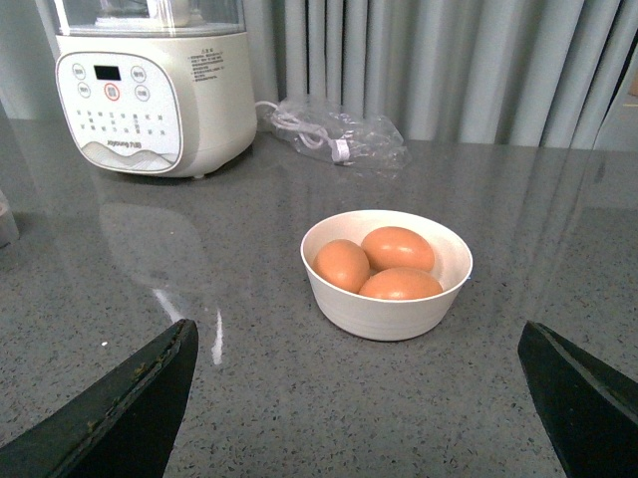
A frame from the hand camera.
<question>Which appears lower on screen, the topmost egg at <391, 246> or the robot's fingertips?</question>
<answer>The robot's fingertips.</answer>
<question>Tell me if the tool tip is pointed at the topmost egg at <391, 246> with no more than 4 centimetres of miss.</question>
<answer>No.</answer>
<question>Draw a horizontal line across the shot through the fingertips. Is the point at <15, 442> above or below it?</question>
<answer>Below.</answer>
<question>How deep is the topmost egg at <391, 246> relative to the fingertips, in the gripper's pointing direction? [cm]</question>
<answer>17.8 centimetres.</answer>
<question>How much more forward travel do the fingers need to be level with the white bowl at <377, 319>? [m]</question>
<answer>0.109 metres.</answer>
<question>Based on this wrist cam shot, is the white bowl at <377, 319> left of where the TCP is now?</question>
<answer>No.</answer>
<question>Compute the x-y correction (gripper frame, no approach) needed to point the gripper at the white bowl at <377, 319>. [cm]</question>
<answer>2.6 centimetres to the right, 9.0 centimetres down.</answer>
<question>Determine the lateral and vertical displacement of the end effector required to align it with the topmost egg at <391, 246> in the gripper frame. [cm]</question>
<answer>4.4 centimetres to the right, 7.9 centimetres down.</answer>
